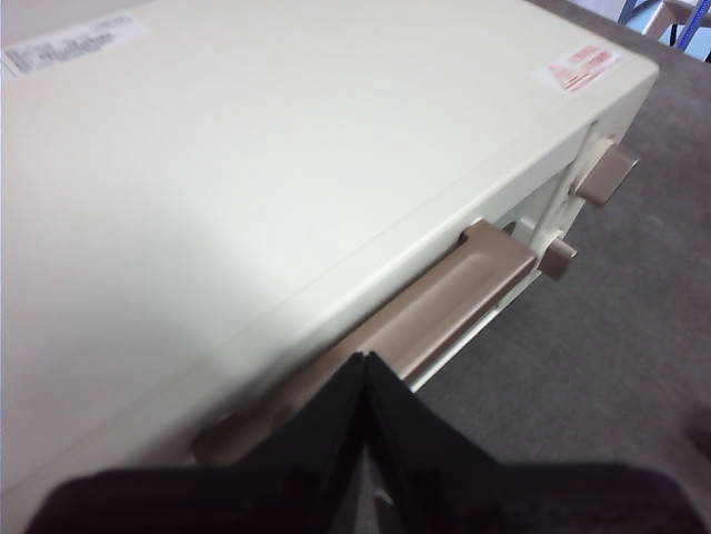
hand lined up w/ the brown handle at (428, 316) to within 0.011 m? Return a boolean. False
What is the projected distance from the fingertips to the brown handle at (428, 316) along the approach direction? 0.049 m in the pointing direction.
